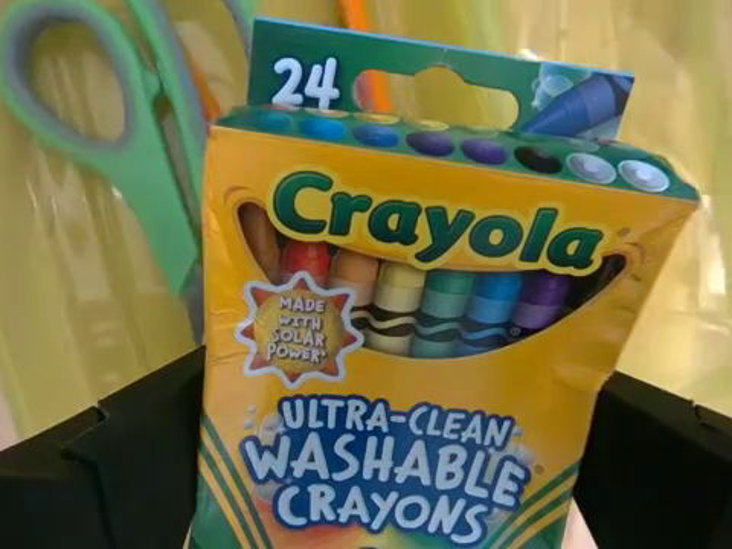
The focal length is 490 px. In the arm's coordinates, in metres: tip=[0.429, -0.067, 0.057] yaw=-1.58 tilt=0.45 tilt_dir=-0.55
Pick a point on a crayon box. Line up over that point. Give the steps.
Crayon box: pixel (426, 351)
Spot straight below the gripper: (386, 361)
Gap right in the picture ~ -0.006 m (as if seen from straight overhead; perspective puts the point's pixel right of the landing spot)
Gap up in the picture ~ 0.007 m
Picture right, in the arm's axes = (cos(yaw), sin(yaw)) = (cos(-1.58), sin(-1.58)) = (-0.009, -1.000)
Picture up, in the arm's axes = (-sin(yaw), cos(yaw)) = (1.000, -0.009)
Move = gap right * picture right + gap up * picture up = -0.006 * (-0.009, -1.000) + 0.007 * (1.000, -0.009) = (0.007, 0.006) m
Target = tip + move = (0.429, -0.067) + (0.007, 0.006) = (0.436, -0.061) m
Distance to move = sqrt(0.007**2 + 0.006**2) = 0.009 m
Already lined up (within 0.02 m)? 0.009 < 0.02, so yes
